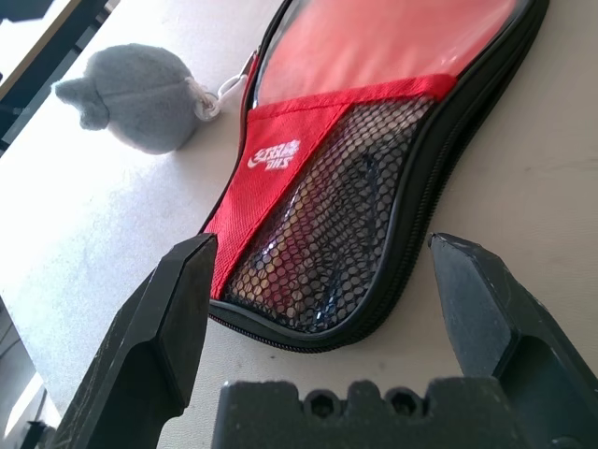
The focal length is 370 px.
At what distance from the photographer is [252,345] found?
7.53 inches

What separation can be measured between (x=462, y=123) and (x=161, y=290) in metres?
0.15

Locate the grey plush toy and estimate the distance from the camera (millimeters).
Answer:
(149,98), 270 millimeters

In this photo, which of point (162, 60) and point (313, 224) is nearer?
point (313, 224)

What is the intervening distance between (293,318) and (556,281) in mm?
99

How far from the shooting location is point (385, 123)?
0.574ft

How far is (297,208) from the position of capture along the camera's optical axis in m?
0.18

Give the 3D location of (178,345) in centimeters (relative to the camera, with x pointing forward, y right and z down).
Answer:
(8.8, -2.7, 2.9)

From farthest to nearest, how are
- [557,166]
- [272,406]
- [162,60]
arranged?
[162,60] → [557,166] → [272,406]

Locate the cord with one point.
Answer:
[226, 87]

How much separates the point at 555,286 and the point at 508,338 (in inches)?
2.73

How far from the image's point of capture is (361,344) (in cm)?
15.9

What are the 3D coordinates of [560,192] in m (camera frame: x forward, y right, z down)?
(0.141, 0.103, -0.012)

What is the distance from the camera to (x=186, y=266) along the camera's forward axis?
9.8cm

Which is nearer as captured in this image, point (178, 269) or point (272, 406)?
point (272, 406)

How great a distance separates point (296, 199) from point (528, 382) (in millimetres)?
127

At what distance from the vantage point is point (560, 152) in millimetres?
148

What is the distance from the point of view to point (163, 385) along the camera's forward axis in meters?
0.09

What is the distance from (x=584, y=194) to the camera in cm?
13.7
